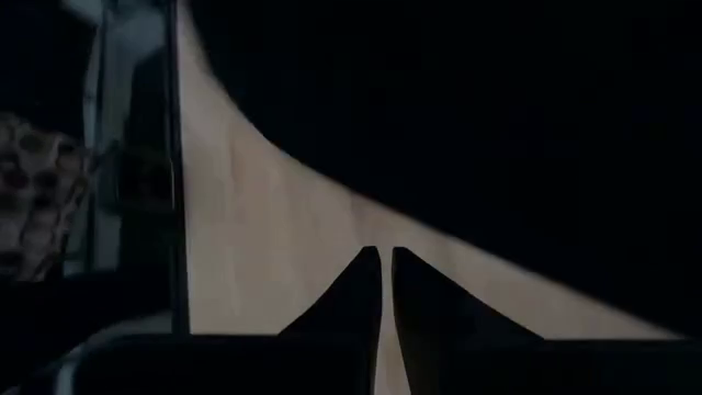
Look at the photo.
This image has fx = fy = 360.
| the surface at [437, 256] camera depth | 183 mm |
| depth to the surface at [176, 288] | 275 mm |
| the surface at [487, 302] depth value | 167 mm |
